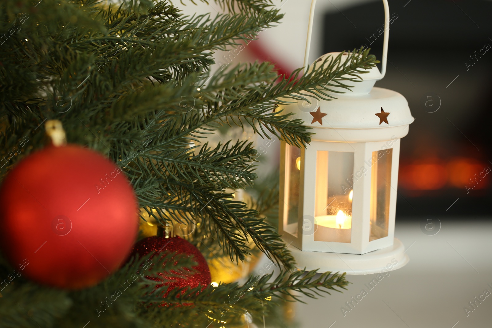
The lantern domed roof near (355, 116) from the lantern base near (353, 260), distance? Tell me briefly.
My estimate is 105 millimetres.
How wide is the lantern glass panel near (333, 195) where the fingers would close on it? Tell me briefly.
About 29 millimetres, judging by the image.
What size is the lantern glass panel near (333, 195) along its longest edge? Tell me briefly.
About 68 millimetres.
